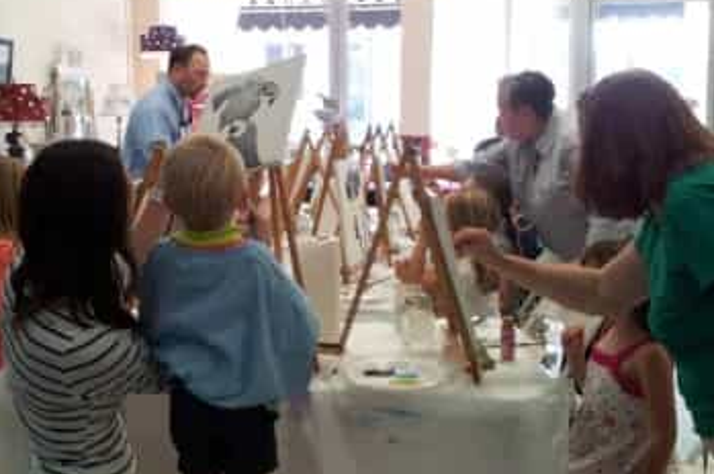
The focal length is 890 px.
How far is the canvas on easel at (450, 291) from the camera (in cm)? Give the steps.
Endpoints: (423, 184), (479, 381)
Physical span ≈ 39.0 cm
Span in pixels = √((479 − 423)² + (381 − 184)²) = 205 px
Distance from the camera = focal length × physical span / span in pixels = 890 × 39.0 / 205 = 169.3 cm
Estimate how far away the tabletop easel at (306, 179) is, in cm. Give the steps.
Endpoints: (324, 135), (295, 214)
Physical span ≈ 27.0 cm
Span in pixels = √((324 − 295)² + (214 − 135)²) = 84 px
Distance from the camera = focal length × physical span / span in pixels = 890 × 27.0 / 84 = 286.1 cm
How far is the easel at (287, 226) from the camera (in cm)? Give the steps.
Endpoints: (280, 164), (296, 282)
Physical span ≈ 27.6 cm
Span in pixels = √((296 − 280)² + (282 − 164)²) = 119 px
Distance from the camera = focal length × physical span / span in pixels = 890 × 27.6 / 119 = 206.4 cm
